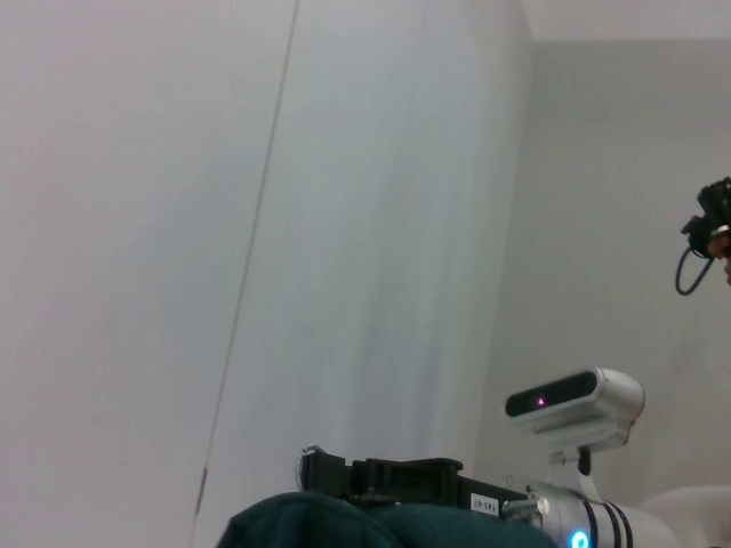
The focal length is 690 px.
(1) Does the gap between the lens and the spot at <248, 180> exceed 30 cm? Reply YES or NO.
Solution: YES
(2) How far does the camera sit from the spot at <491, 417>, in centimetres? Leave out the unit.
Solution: 152.1
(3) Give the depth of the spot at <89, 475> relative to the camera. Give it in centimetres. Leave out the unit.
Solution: 54.2
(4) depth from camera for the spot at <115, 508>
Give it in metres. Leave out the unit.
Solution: 0.570
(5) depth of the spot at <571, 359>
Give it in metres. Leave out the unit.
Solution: 1.514
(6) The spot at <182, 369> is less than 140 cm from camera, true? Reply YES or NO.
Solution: YES
